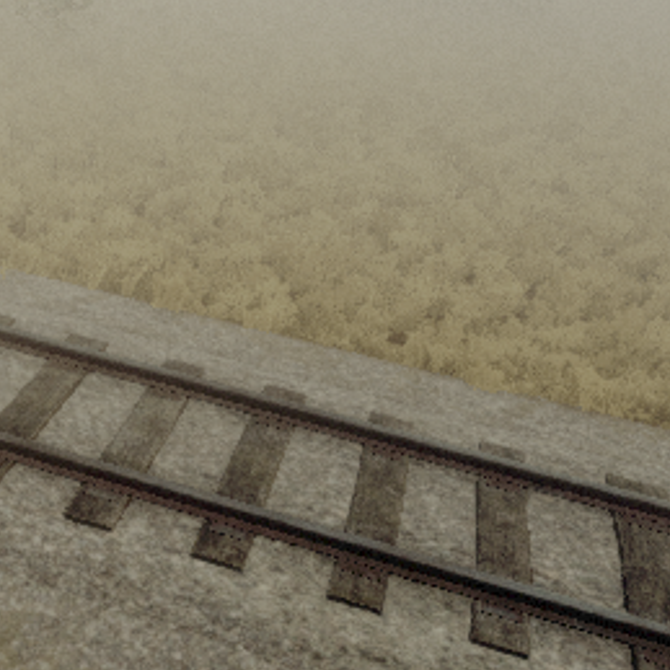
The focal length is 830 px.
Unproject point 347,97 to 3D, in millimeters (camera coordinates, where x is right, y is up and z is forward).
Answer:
(117, 5276, 19284)

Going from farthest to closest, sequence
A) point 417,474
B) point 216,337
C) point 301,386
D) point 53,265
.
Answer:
point 53,265, point 216,337, point 301,386, point 417,474

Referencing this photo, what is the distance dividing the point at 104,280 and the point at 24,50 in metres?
10.0

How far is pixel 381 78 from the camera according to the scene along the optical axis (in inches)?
817

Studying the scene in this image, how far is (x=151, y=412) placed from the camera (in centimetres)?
760

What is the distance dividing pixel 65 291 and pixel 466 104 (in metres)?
12.9

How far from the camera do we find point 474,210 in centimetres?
1425

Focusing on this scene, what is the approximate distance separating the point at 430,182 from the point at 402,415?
7229 mm

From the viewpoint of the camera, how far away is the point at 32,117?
50.6ft

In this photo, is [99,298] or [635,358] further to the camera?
[635,358]

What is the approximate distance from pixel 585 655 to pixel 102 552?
3.68 meters

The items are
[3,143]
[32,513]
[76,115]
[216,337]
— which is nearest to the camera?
[32,513]

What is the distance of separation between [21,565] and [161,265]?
618 cm

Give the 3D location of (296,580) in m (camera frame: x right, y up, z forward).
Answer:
(-0.33, -1.90, 6.29)

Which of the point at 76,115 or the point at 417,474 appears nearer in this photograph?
the point at 417,474

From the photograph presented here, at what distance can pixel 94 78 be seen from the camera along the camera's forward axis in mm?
17722

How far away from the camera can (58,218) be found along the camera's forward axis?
1208 cm

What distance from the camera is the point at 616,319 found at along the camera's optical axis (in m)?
12.2

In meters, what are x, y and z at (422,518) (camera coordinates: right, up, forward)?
(0.70, -1.60, 7.22)

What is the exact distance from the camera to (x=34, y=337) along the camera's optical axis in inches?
314

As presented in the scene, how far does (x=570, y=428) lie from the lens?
30.1 ft

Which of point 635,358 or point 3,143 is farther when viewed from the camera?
point 3,143

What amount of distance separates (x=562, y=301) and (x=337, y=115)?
25.3 ft
